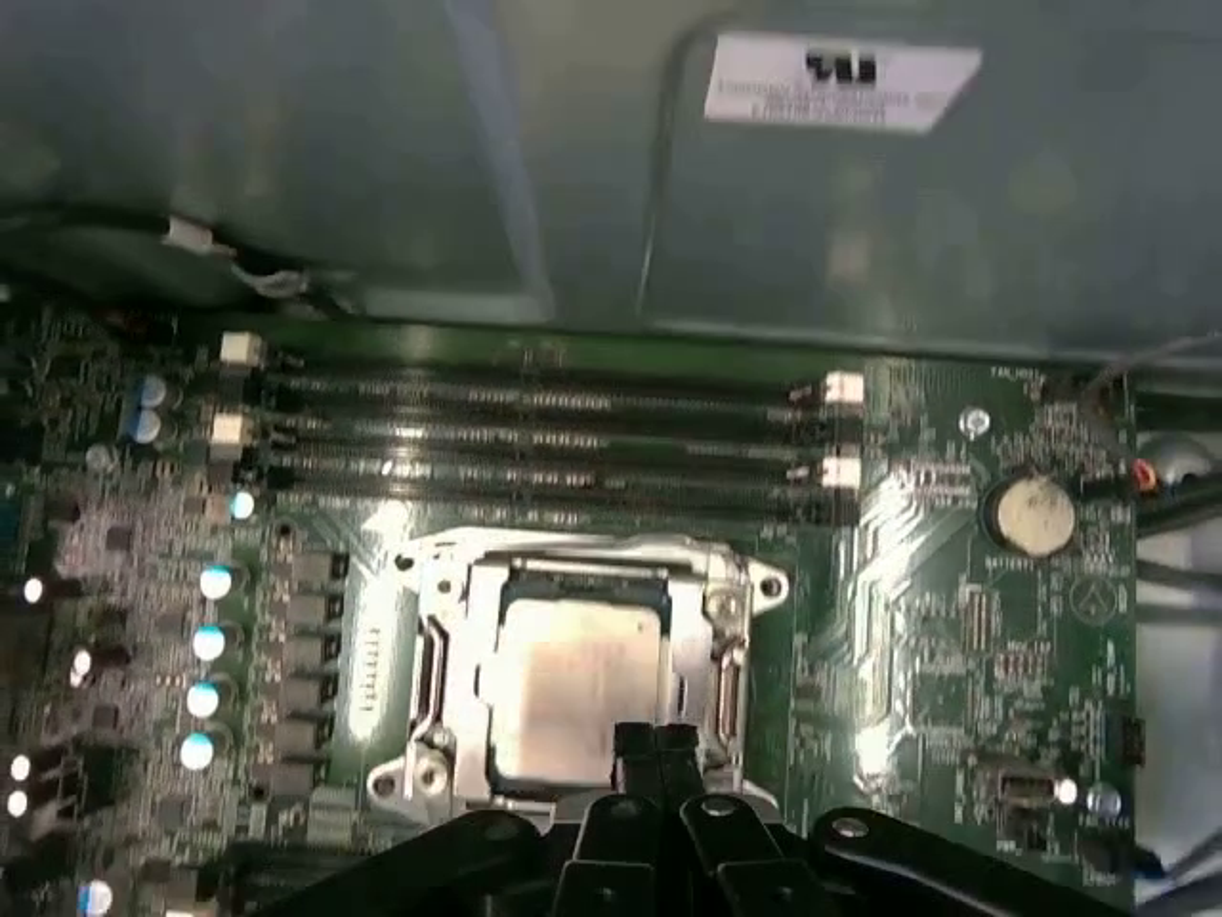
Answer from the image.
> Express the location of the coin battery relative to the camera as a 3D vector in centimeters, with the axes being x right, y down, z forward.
(10.9, 1.2, 19.1)
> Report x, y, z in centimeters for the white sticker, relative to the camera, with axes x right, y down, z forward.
(2.8, -4.6, 9.0)
